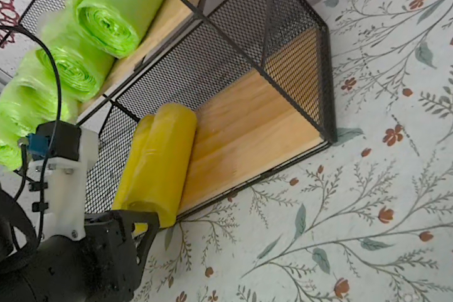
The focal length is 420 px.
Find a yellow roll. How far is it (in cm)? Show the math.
Pixel: (161, 169)
Edges: (138, 157), (186, 170)
Span in pixels = sqrt((186 - 138)**2 + (170 - 157)**2) = 50 px
Physical span ~ 5.5 cm
Distance = focal length * physical span / span in pixels = 420 * 5.5 / 50 = 46.2 cm
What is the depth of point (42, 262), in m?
0.297
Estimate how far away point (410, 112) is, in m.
0.315
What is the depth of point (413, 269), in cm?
24.9
